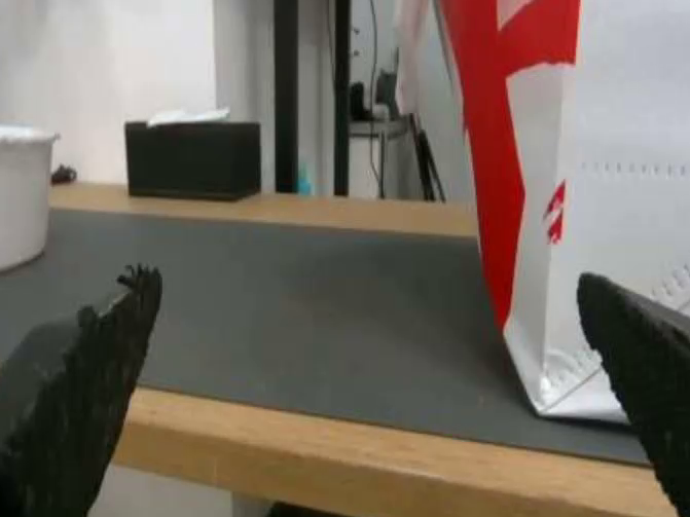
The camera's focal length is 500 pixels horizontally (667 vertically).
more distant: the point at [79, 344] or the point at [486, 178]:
The point at [486, 178].
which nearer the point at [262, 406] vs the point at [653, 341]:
The point at [653, 341].
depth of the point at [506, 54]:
272 mm.
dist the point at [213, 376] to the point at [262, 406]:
44 mm.
